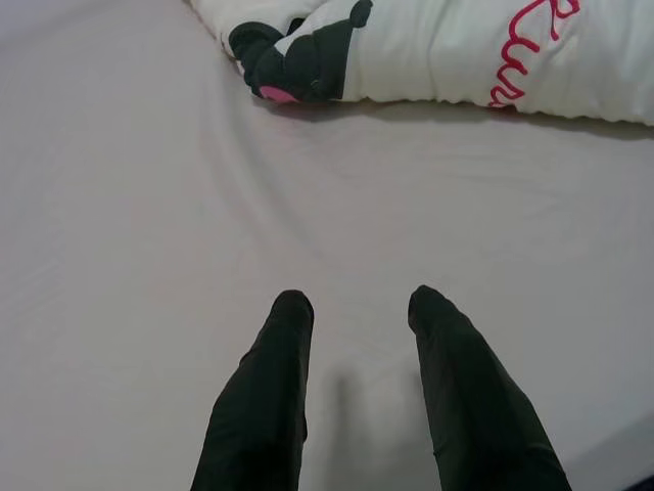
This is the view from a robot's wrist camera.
Looking through the camera, the surface at [276, 58] is about 31.9cm away.
The surface at [124, 327] appears at a camera distance of 26.4cm.
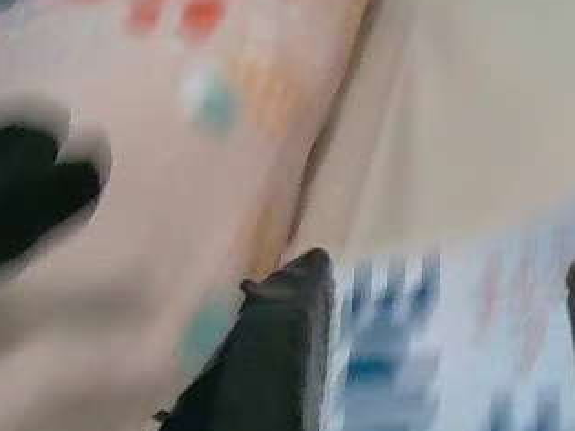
Looking through the camera, the surface at [52, 362] is about 26.0cm away.
The surface at [409, 349] appears at a camera distance of 28.6cm.
